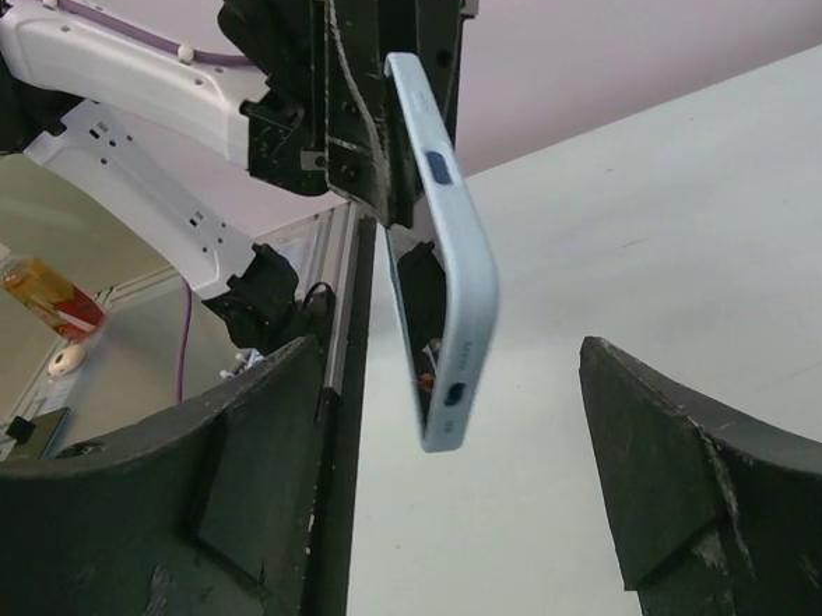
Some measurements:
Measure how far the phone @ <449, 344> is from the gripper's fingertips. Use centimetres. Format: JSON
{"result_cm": 2.2}
